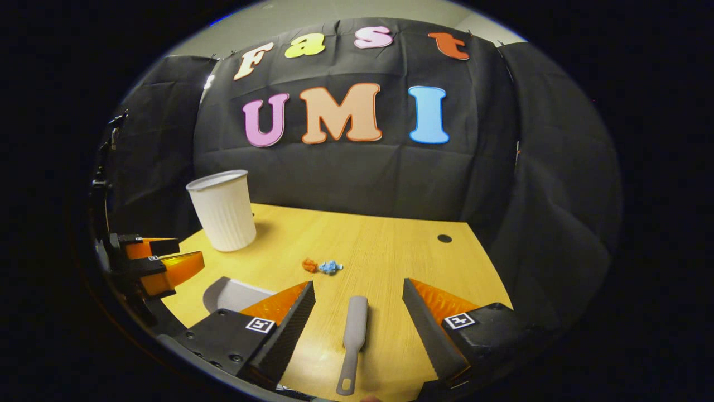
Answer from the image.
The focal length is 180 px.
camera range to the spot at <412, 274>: 0.413 meters
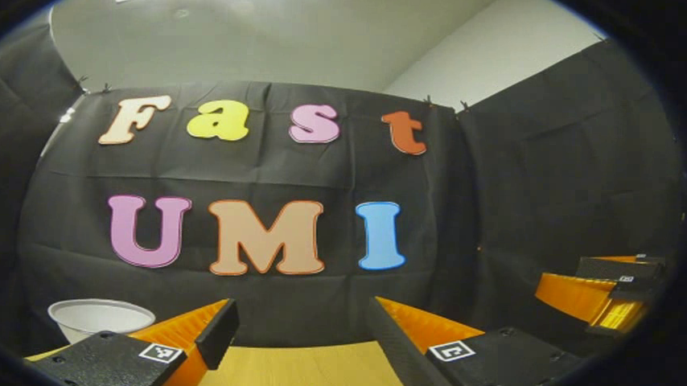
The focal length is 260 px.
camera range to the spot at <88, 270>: 0.393 meters
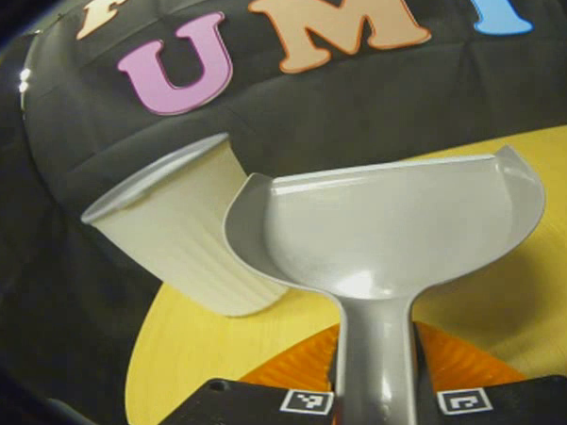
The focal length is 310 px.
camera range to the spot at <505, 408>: 0.046 meters
